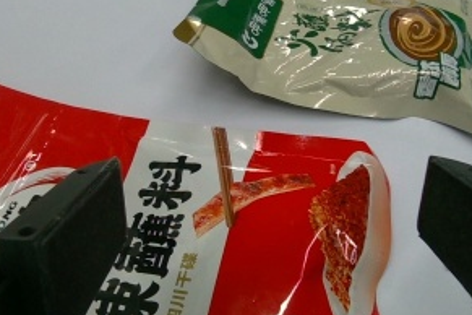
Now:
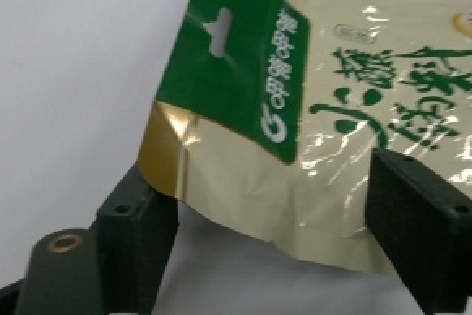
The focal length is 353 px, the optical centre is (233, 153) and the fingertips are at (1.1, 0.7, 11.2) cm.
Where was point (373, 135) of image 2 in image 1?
[308, 49]
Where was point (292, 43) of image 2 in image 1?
[270, 10]
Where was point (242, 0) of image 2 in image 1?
out of view
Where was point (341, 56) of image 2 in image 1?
[298, 16]
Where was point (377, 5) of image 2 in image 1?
out of view
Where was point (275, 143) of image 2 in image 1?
[250, 48]
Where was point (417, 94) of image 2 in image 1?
[339, 32]
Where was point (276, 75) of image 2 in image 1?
[256, 21]
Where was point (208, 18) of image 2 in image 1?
out of view
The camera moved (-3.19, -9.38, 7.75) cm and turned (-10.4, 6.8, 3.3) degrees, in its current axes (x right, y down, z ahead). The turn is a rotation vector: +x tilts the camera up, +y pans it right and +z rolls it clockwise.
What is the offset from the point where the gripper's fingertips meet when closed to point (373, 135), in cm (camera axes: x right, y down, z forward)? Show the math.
In image 1: (308, 49)
Lens distortion: small
With the camera's turn undone = (308, 49) rotated by (10.4, -6.8, -3.3) degrees = (261, -26)
Disparity in y = -26 − 135 = -161 px
Pixels from centre = -26 − 153 = -179 px
Depth = (focal length × move down − pixels from centre × move ahead) ÷ disparity = (353 × (-9.38) − (-179) × 7.75) ÷ (-161) = (-3311.14 − (-1387.25)) ÷ (-161) = -1923.89 ÷ (-161) = 11.9 cm
Right of the camera = (x − centre x) × depth ÷ focal length = (373 − 233) × 11.9 ÷ 353 = 4.7 cm
Down from the camera = (y − centre y) × depth ÷ focal length = (135 − 153) × 11.9 ÷ 353 = -0.6 cm
From the fingertips = (right, down, depth) − fingertips = (4.7, -0.6, 11.9) − (1.1, 0.7, 11.2) = (3.6, -1.3, 0.7) cm
Is that point where the fingertips would close? maybe
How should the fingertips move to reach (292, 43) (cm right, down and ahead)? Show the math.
In image 1: (270, 10)
Lens distortion: small
With the camera's turn undone = (270, 10) rotated by (10.4, -6.8, -3.3) degrees = (218, -72)
Disparity in y = -72 − 43 = -115 px
Pixels from centre = -72 − 153 = -225 px
Depth = (focal length × move down − pixels from centre × move ahead) ÷ disparity = (353 × (-9.38) − (-225) × 7.75) ÷ (-115) = (-3311.14 − (-1743.75)) ÷ (-115) = -1567.39 ÷ (-115) = 13.6 cm
Right of the camera = (x − centre x) × depth ÷ focal length = (292 − 233) × 13.6 ÷ 353 = 2.3 cm
Down from the camera = (y − centre y) × depth ÷ focal length = (43 − 153) × 13.6 ÷ 353 = -4.2 cm
From the fingertips = (right, down, depth) − fingertips = (2.3, -4.2, 13.6) − (1.1, 0.7, 11.2) = (1.2, -4.9, 2.4) cm
Is that point where the fingertips would close? no
